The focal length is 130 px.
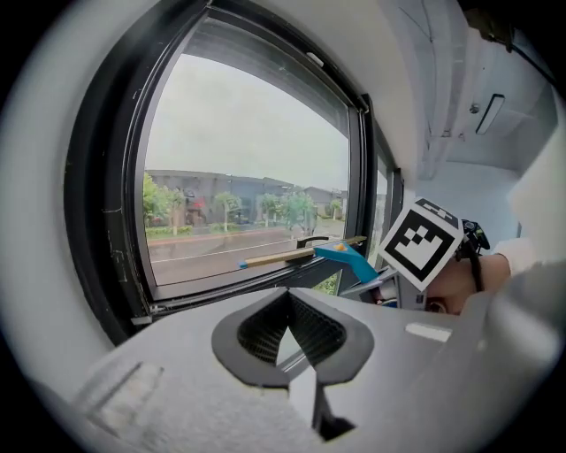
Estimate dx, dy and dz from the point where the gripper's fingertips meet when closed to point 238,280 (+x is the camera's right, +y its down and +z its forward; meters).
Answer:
(-0.116, 0.074, 0.166)

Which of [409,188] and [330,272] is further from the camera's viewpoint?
[409,188]

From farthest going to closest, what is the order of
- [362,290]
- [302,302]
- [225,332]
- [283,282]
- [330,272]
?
[330,272] > [283,282] > [362,290] > [302,302] > [225,332]

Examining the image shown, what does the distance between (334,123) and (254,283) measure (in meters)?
0.71

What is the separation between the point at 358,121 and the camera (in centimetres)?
54.6

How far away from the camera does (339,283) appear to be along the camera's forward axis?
0.77 m

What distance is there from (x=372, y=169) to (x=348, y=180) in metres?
0.14

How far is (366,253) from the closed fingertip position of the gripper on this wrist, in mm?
692

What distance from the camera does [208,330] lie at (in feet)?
0.16

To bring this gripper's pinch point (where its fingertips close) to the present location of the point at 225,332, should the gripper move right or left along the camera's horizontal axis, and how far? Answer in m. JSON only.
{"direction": "left", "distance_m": 0.037}

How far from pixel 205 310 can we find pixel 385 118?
1255 millimetres

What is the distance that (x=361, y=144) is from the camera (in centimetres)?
56.3

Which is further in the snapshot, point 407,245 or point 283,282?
point 283,282

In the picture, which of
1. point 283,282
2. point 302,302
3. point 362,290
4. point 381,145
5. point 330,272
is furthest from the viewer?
point 381,145

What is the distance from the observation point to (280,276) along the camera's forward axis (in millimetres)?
331

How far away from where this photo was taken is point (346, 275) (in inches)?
28.95

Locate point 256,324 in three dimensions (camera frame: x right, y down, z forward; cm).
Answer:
(-1.8, 6.0, 6.7)

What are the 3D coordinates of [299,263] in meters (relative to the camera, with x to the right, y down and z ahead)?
(0.039, 0.119, 0.394)

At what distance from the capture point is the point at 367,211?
619 mm

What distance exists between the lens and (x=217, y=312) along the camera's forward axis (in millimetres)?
65

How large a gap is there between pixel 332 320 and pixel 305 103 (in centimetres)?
59.5

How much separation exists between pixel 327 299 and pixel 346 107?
0.90 metres

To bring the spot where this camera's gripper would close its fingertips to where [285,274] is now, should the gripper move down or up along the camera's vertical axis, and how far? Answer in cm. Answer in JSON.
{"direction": "down", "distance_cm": 8.1}

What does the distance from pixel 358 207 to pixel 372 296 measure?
552mm

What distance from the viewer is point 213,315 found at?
0.06 meters

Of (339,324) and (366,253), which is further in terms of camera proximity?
(366,253)

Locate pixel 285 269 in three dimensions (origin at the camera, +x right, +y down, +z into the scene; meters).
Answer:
(-0.004, 0.126, 0.357)
